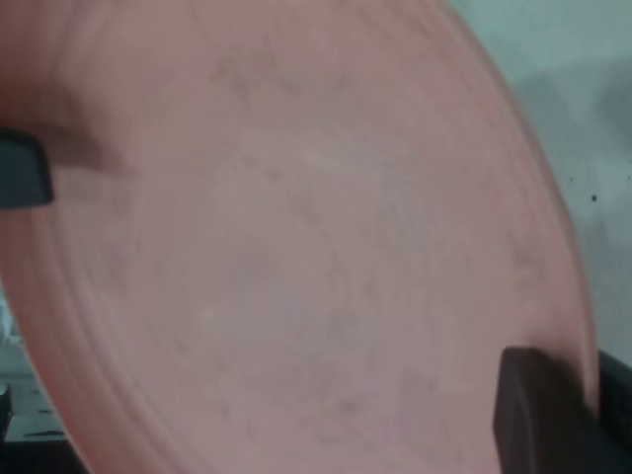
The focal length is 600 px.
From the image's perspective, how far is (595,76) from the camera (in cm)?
21.1

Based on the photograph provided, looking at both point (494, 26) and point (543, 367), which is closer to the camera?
point (543, 367)

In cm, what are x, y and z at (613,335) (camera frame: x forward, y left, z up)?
(19.3, -9.6, -3.0)

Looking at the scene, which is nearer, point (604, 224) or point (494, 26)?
point (604, 224)

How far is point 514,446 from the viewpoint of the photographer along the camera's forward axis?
108 millimetres

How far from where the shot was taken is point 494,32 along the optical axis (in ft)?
0.825

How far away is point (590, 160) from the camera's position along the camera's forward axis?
0.685ft

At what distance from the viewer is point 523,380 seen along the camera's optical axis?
0.353 ft

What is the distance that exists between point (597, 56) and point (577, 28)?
0.052ft

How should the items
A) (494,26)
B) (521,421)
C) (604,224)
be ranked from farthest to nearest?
(494,26) → (604,224) → (521,421)

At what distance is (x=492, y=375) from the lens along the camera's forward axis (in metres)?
0.140

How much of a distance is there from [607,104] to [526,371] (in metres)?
0.134

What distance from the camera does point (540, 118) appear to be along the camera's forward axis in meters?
0.227

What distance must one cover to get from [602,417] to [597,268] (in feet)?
0.329

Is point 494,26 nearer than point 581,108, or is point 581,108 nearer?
point 581,108

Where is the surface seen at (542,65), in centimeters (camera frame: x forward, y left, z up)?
(23.0, -8.8, 6.7)

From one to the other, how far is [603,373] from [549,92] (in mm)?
144

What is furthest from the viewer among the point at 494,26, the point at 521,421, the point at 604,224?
the point at 494,26

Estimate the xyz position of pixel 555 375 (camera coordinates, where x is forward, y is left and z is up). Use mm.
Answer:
(110, -45, -24)

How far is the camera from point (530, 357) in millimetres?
117

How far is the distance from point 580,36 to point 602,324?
0.104 m

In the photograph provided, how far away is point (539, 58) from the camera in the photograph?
0.762 feet

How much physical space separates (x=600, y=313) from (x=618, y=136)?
5.9 centimetres
